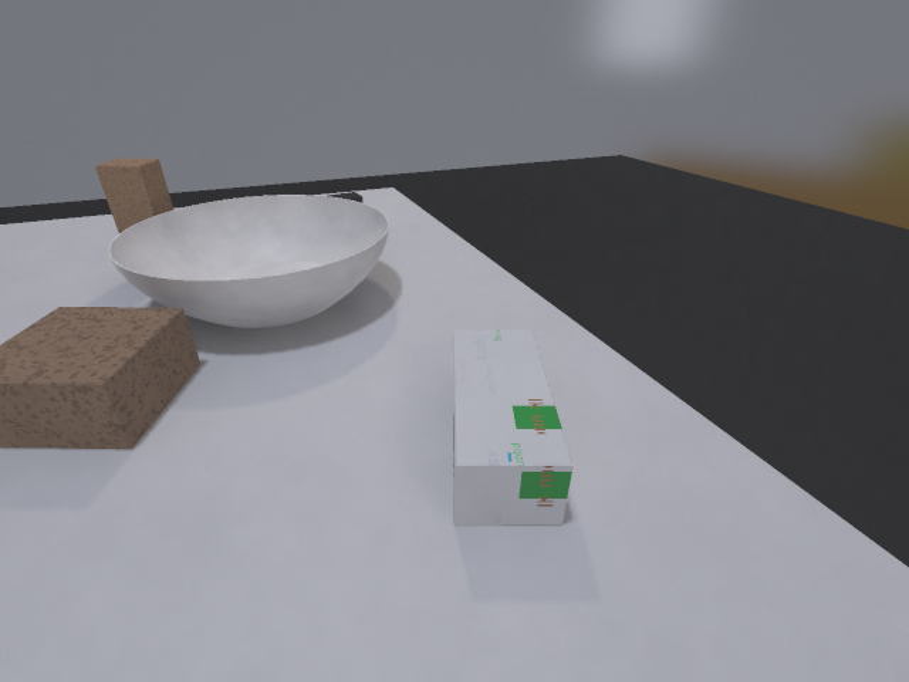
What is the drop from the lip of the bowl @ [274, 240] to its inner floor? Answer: 6 centimetres
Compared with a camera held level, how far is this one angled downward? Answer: 31 degrees
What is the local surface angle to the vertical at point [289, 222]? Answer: 34 degrees
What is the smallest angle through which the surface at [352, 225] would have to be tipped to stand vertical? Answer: 30 degrees
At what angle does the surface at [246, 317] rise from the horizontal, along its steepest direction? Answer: 45 degrees
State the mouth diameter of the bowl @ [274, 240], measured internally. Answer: 22 centimetres
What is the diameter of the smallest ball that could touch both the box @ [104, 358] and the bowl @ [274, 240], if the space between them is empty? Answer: 1 centimetre
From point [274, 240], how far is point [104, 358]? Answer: 26 centimetres
